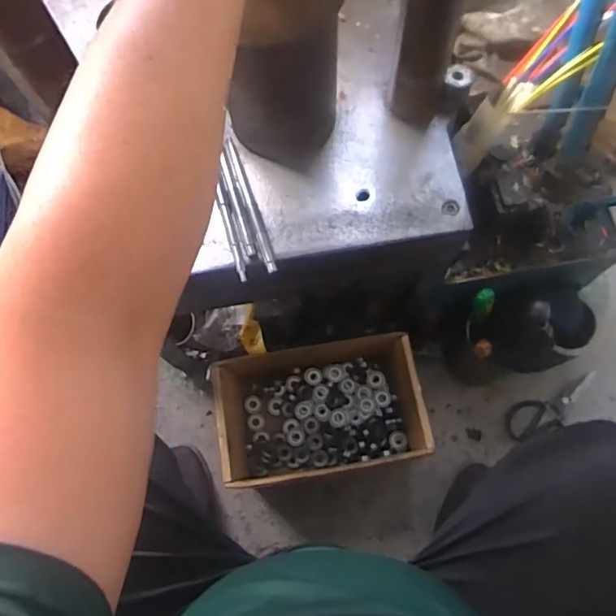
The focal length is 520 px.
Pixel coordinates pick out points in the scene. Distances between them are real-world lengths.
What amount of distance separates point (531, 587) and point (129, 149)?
544 mm

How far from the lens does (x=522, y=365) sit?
31.93 inches

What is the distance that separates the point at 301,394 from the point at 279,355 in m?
0.13

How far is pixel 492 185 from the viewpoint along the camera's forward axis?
2.333 feet

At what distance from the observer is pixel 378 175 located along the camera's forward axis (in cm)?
62.4

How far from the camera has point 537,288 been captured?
78.5 cm

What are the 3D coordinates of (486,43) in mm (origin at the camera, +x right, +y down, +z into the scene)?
(257, -381, 746)

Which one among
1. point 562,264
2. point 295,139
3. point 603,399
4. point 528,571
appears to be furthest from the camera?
point 603,399

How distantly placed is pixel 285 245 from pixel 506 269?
1.207 ft

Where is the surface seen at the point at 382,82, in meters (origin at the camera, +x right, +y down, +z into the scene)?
(0.095, -0.289, 0.664)

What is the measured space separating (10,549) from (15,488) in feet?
0.08

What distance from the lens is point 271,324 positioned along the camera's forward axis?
36.37 inches

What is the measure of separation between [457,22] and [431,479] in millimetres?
710

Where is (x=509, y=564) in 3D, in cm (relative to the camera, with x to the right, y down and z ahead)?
(20.7, 26.3, 53.2)

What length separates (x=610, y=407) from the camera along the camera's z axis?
942 mm

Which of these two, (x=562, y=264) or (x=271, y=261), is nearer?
(x=271, y=261)

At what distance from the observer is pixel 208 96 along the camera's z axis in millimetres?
289

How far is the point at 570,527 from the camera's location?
1.620 ft

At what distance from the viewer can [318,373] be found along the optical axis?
933mm

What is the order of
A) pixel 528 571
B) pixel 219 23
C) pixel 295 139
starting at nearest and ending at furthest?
pixel 219 23 < pixel 528 571 < pixel 295 139

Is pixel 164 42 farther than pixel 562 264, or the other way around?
pixel 562 264

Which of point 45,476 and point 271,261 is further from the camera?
point 271,261

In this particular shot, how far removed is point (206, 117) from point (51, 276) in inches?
4.91
